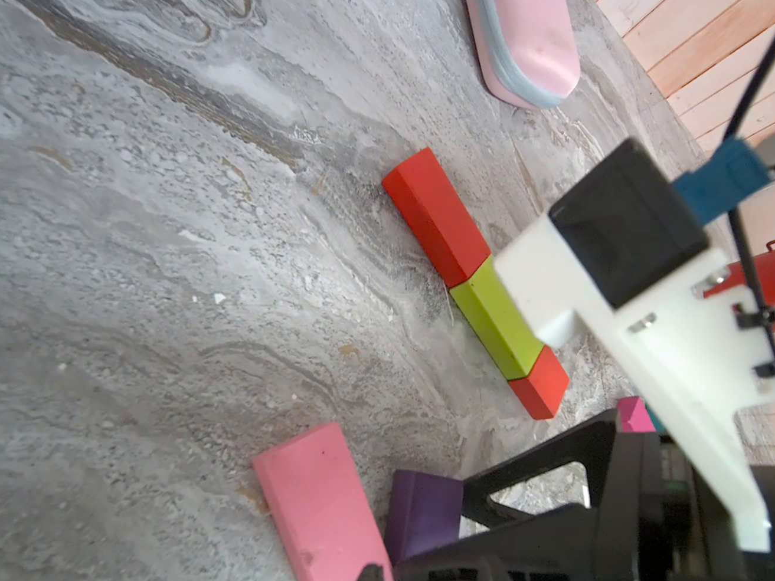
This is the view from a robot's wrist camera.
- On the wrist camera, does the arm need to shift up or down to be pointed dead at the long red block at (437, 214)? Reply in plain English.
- Up, in the image.
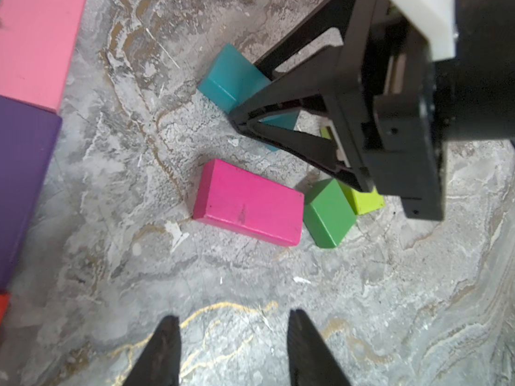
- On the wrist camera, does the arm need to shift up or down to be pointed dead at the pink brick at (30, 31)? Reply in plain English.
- Up, in the image.
